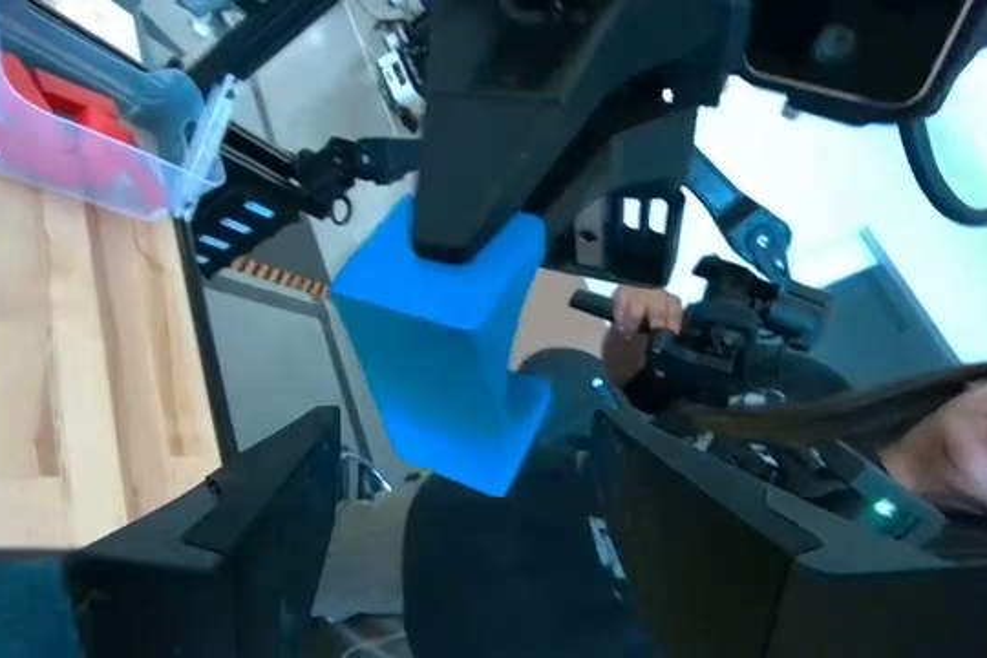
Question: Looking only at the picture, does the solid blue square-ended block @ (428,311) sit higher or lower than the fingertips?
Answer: Higher

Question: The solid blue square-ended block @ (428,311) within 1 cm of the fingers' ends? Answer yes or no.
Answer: No

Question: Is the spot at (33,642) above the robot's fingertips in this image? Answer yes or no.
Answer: No

